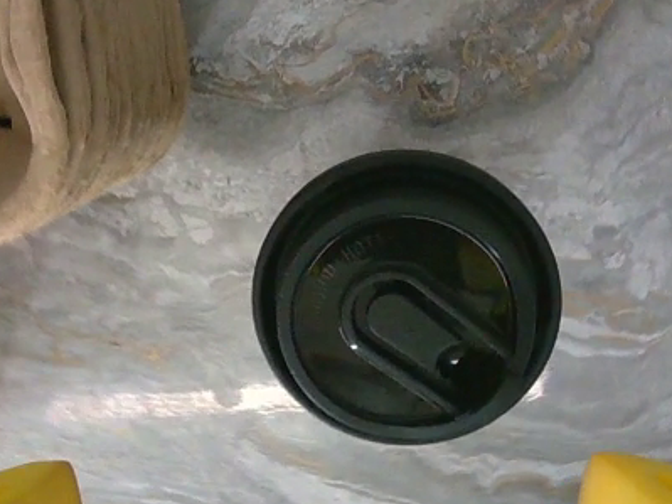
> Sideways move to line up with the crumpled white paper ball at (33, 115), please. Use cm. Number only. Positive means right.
not in frame
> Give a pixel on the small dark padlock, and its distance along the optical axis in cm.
no small dark padlock visible
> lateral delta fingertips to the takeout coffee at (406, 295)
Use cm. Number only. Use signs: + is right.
+2.1
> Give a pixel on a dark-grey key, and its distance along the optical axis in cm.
dark-grey key not visible
